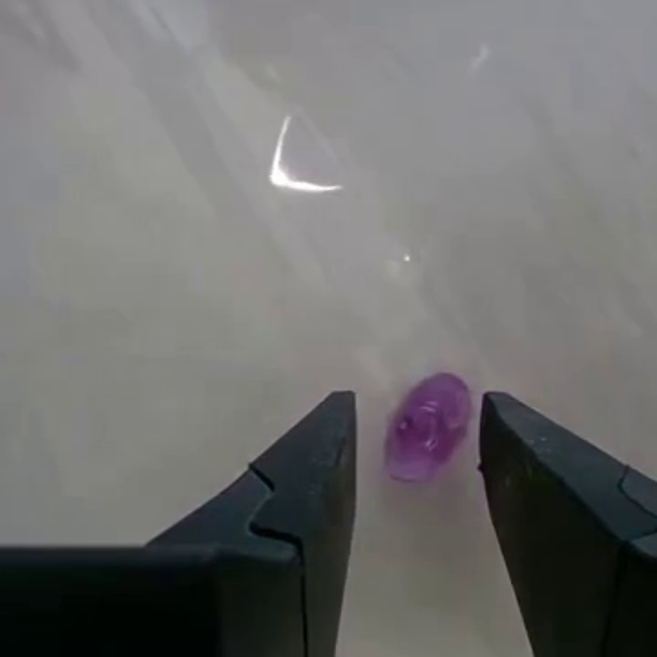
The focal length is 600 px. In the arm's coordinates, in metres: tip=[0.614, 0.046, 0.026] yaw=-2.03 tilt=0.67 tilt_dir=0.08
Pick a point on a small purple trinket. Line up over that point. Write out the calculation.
Small purple trinket: at (429, 420)
Spot straight below the gripper: (455, 431)
Gap right in the picture ~ -0.006 m
Gap up in the picture ~ 0.003 m
Picture right, in the arm's axes = (cos(yaw), sin(yaw)) = (cos(-2.03), sin(-2.03)) = (-0.443, -0.896)
Picture up, in the arm's axes = (-sin(yaw), cos(yaw)) = (0.896, -0.443)
Move = gap right * picture right + gap up * picture up = -0.006 * (-0.443, -0.896) + 0.003 * (0.896, -0.443) = (0.005, 0.004) m
New position = tip + move = (0.614, 0.046) + (0.005, 0.004) = (0.619, 0.050) m
Distance to move = sqrt(0.005**2 + 0.004**2) = 0.006 m
Lined up to begin with (within 0.02 m)? 0.006 < 0.02, so yes
